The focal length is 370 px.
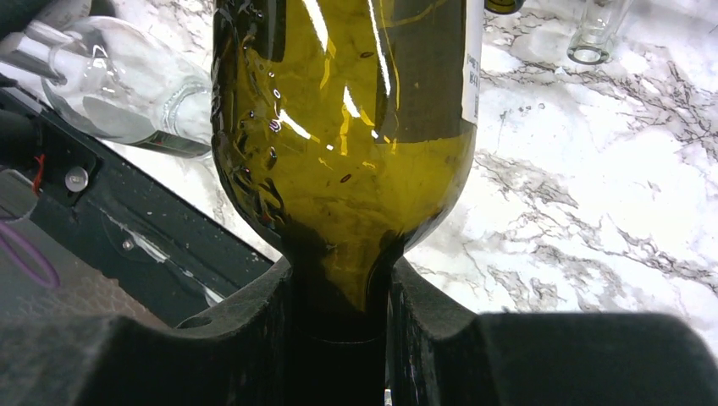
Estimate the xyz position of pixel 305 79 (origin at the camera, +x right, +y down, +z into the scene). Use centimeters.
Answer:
(-1.4, -3.1, 8.9)

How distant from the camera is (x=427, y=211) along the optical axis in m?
0.103

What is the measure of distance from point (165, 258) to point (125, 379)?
1.371 feet

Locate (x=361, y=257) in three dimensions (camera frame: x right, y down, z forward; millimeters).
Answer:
(0, 15, 106)

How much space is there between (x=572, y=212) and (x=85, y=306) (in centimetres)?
53.7

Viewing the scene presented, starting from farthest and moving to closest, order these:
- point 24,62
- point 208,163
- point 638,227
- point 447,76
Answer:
point 208,163, point 638,227, point 24,62, point 447,76

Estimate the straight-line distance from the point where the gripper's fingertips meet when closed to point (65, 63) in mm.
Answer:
232

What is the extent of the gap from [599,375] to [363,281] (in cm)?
8.1

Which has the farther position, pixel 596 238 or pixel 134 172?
pixel 134 172

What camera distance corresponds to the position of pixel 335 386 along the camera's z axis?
113 mm

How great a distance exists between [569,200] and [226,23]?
341 millimetres

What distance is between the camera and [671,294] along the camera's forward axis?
1.070ft

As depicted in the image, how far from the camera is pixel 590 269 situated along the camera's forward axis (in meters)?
0.338

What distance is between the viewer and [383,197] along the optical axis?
9.7 centimetres

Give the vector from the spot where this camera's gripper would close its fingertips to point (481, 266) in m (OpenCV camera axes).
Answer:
(0.121, 0.040, 0.205)

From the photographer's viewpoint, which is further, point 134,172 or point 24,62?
point 134,172

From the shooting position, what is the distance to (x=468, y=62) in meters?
0.096

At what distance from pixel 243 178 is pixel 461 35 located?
0.223ft

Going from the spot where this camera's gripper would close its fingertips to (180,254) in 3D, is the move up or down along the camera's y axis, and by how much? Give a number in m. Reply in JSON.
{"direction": "down", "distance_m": 0.035}

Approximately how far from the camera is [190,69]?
0.315m

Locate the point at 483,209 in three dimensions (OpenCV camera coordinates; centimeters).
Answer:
(11.8, 0.4, 35.5)

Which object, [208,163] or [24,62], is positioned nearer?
[24,62]

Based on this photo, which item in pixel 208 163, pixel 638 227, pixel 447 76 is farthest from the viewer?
pixel 208 163

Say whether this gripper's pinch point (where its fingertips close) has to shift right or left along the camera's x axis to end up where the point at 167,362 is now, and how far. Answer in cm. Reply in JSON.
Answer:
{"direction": "left", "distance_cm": 1.9}

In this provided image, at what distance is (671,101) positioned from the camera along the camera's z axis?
33.1cm

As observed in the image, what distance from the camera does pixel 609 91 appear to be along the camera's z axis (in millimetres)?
340
